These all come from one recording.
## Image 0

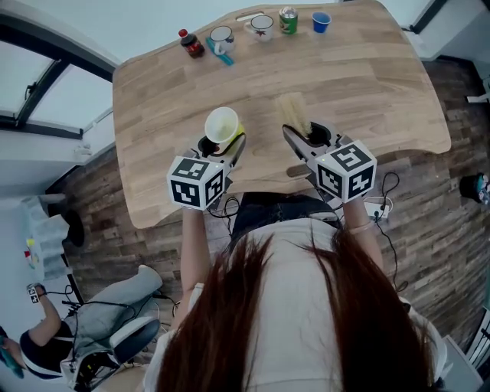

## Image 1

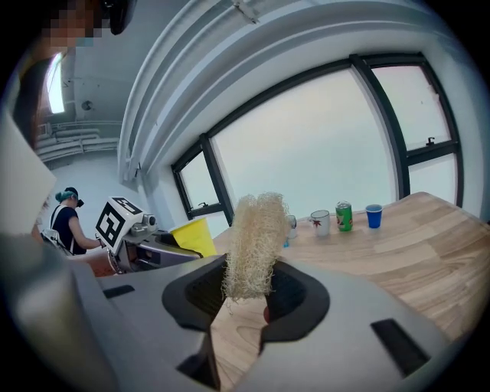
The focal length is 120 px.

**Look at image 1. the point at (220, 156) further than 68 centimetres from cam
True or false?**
true

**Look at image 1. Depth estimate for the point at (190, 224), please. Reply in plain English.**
Close to 16.6 centimetres.

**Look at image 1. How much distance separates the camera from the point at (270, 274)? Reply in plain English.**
8.4 centimetres or so.

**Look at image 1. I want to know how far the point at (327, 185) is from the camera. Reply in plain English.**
It's 81.2 centimetres away.

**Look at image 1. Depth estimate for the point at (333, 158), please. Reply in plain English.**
Approximately 73.7 centimetres.

